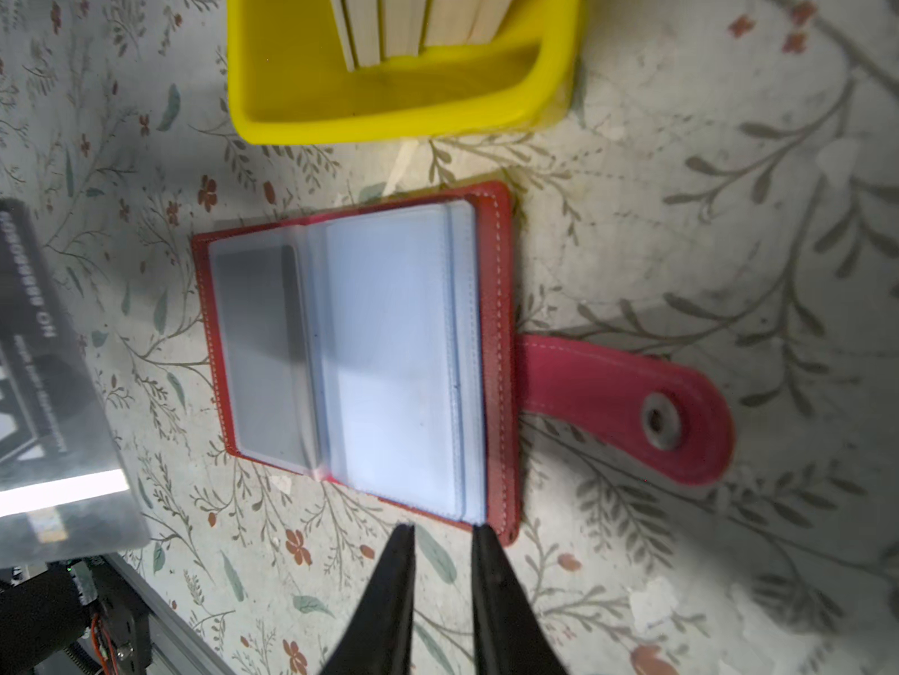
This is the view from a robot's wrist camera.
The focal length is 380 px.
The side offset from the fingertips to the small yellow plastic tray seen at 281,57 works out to 0.047 metres to the left.
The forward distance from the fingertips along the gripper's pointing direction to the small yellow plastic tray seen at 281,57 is 0.064 metres.
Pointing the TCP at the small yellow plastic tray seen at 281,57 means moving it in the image up.
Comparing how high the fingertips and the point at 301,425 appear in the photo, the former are lower.
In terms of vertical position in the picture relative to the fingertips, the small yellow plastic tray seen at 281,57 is further up.
